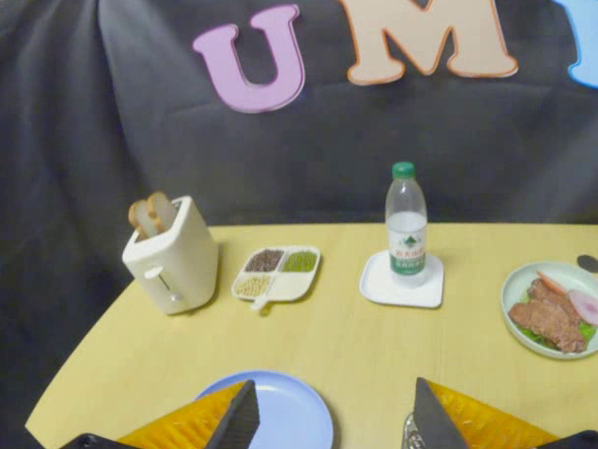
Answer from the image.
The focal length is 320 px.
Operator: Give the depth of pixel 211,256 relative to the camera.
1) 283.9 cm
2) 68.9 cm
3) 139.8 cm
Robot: 2
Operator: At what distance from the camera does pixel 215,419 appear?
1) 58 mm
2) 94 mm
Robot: 2
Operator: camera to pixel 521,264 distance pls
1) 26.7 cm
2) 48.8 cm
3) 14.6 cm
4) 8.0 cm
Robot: 2
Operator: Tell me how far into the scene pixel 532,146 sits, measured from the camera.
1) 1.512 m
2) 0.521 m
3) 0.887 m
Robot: 2
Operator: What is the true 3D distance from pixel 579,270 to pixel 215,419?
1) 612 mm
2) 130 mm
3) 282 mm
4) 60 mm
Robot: 1
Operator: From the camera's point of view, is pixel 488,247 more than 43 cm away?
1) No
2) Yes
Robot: 2
